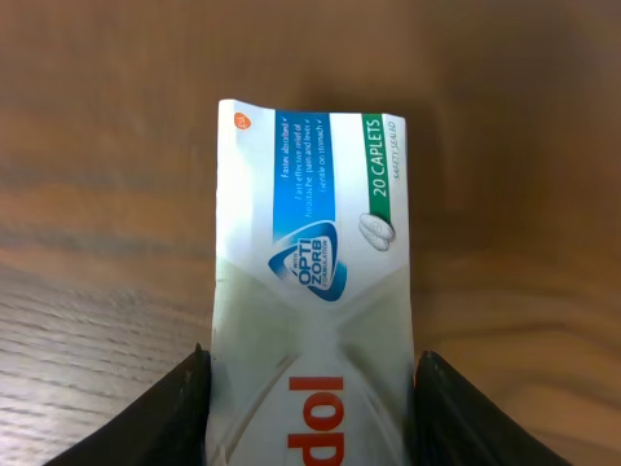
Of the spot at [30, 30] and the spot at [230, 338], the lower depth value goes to the spot at [230, 338].
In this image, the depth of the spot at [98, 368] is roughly 15 cm.
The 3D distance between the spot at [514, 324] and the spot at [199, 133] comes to 15 cm.
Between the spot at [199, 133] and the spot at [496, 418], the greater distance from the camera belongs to the spot at [199, 133].
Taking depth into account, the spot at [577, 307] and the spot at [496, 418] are 14 cm apart.
